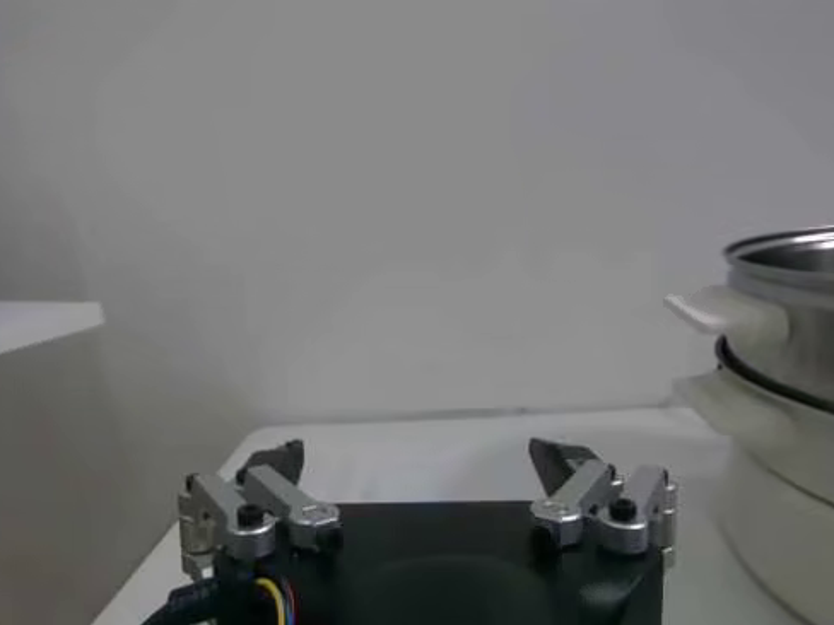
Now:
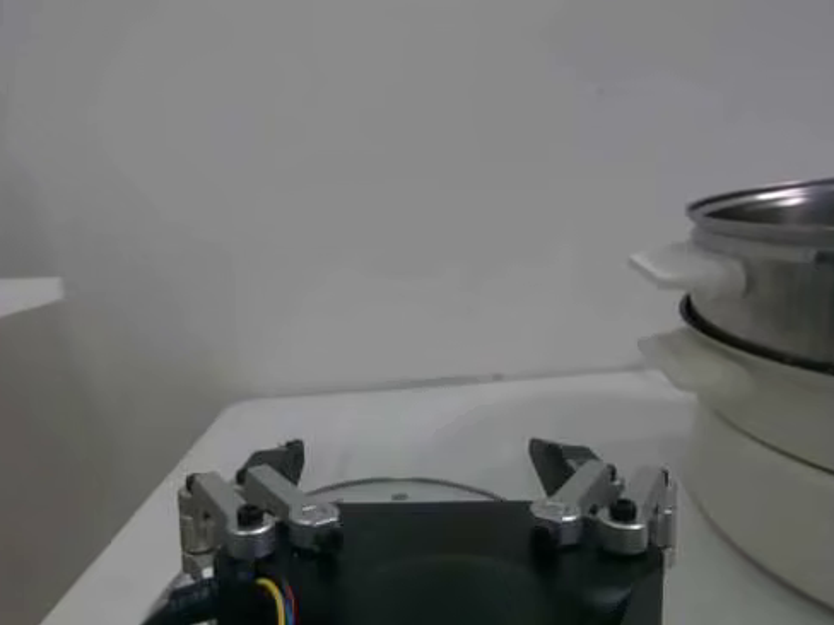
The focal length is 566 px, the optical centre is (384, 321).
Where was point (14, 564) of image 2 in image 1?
[32, 583]
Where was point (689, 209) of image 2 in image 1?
[725, 251]
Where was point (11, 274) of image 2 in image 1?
[45, 295]
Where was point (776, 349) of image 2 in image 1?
[819, 396]
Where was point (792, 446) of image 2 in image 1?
out of view
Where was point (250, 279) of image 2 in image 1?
[278, 306]
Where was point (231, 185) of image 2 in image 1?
[263, 214]
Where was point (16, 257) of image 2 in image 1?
[51, 278]
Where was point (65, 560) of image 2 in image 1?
[83, 581]
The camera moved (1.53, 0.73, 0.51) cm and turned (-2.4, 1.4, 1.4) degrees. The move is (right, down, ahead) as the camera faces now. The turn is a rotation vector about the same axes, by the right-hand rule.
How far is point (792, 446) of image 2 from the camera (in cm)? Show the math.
Same point in image 1: out of view, so can't triangulate
Estimated depth ≈ 30.2 cm
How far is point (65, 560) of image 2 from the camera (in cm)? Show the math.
Same point in image 1: (83, 581)
Lens distortion: small
Without the rotation = (83, 581) rotated by (2.4, -1.4, -1.4) degrees = (77, 563)
Parallax in x = 77 − 65 = 12 px
Pixels from centre = 77 − 384 = -307 px
Depth = (focal length × move right − pixels from centre × move ahead) ÷ parallax = (566 × 1.53 − (-307) × 0.51) ÷ 12 = (865.98 − (-156.57)) ÷ 12 = 1022.55 ÷ 12 = 85.2 cm
